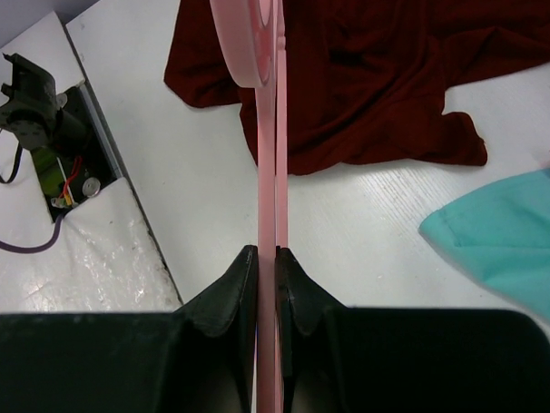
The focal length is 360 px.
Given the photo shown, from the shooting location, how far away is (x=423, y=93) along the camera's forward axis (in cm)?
41.2

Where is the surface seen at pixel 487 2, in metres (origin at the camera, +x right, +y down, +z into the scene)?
(0.256, -0.246, 0.430)

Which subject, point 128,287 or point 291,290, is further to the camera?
point 128,287

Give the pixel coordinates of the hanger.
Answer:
[269, 142]

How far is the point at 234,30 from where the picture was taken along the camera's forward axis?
9.7 centimetres

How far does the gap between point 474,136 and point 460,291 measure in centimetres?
16.5

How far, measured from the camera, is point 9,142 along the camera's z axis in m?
0.569

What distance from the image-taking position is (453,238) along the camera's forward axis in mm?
378

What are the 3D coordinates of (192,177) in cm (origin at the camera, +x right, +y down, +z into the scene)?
(-11.0, -3.9, 47.6)

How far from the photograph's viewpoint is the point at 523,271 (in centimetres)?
35.0

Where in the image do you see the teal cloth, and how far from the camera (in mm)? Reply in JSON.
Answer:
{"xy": [505, 242], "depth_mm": 366}

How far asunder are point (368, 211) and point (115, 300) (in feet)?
1.097

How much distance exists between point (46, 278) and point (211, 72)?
1.211 feet

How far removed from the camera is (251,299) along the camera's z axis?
0.370 ft

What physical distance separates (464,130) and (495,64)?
0.346 ft

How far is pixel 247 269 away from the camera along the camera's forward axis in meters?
0.115

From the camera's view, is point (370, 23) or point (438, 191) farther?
point (370, 23)

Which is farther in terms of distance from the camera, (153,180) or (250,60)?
(153,180)

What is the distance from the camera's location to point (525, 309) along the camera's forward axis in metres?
0.352
